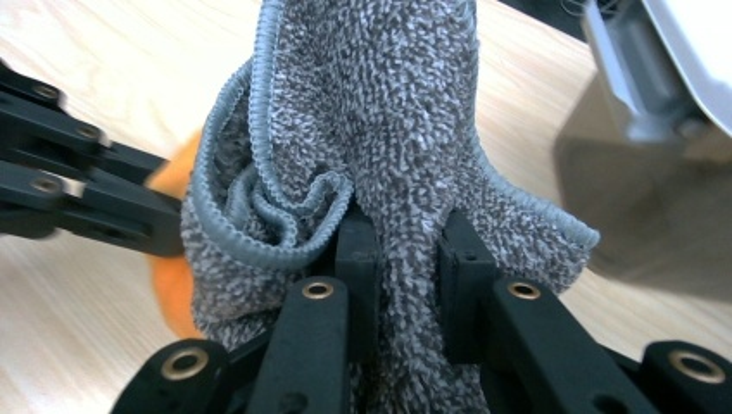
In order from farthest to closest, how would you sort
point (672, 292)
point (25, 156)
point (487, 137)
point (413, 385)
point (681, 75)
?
point (487, 137) → point (672, 292) → point (681, 75) → point (25, 156) → point (413, 385)

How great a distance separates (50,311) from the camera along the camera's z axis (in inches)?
7.40

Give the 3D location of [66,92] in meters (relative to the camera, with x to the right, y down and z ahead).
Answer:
(-0.213, -0.082, 0.266)

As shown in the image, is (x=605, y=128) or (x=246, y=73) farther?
(x=605, y=128)

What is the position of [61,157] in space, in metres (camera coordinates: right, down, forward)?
(-0.108, -0.017, 0.132)

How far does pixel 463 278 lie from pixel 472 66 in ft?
0.169

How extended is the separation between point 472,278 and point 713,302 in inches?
10.27

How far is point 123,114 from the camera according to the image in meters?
0.261

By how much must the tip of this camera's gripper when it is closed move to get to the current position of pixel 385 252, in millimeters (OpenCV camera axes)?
(-4, 4, -29)

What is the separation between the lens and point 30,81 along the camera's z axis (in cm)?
13.1

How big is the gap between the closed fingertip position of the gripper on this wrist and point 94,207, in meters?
0.096

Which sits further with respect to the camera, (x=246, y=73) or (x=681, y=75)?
(x=681, y=75)

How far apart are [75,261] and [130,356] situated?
65mm

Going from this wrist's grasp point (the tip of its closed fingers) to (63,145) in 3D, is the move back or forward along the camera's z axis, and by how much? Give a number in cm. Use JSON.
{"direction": "forward", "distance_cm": 1.9}

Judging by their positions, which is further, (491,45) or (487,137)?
(491,45)

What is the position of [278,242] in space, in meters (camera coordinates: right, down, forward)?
(-0.020, 0.008, 0.087)

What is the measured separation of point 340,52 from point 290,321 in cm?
6.3

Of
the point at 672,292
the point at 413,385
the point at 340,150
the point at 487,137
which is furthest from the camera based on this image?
the point at 487,137

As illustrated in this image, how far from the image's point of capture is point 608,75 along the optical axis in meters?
0.166

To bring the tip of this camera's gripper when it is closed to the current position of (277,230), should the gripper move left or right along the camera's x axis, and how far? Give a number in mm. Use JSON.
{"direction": "left", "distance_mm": 30}

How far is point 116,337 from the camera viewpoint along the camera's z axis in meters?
0.185

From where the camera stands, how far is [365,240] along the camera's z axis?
0.080m

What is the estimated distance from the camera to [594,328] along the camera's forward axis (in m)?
0.216

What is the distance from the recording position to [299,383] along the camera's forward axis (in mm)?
50

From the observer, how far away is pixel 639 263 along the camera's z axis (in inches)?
8.24

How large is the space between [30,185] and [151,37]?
25.6 centimetres

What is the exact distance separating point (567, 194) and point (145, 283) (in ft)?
0.879
